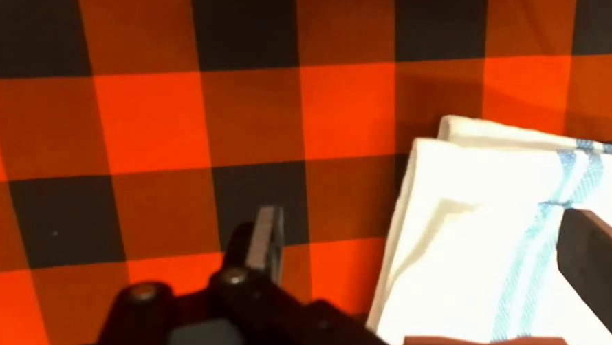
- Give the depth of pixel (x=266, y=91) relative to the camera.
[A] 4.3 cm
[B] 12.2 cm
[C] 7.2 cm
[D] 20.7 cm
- [D] 20.7 cm
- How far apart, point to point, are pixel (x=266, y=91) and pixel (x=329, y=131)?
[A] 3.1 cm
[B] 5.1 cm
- [A] 3.1 cm
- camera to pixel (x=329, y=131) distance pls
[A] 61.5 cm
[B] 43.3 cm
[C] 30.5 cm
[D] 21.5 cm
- [D] 21.5 cm
